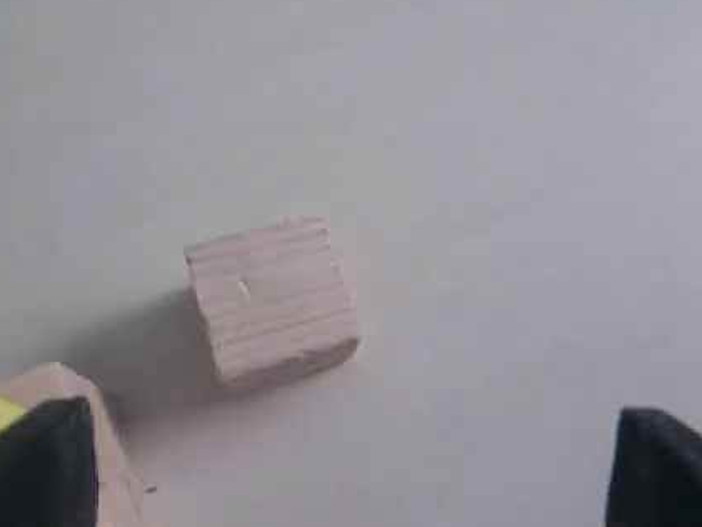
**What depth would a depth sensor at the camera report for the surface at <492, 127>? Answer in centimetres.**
36.0 cm.

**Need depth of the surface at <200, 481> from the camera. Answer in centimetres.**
30.7 cm.

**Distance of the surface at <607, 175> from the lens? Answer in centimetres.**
35.7 cm.

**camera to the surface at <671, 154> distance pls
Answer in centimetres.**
36.3 cm.

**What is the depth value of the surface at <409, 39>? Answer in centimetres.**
37.0 cm.

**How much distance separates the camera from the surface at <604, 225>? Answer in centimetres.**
35.0 cm.

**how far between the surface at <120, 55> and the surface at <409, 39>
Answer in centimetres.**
12.8 cm.

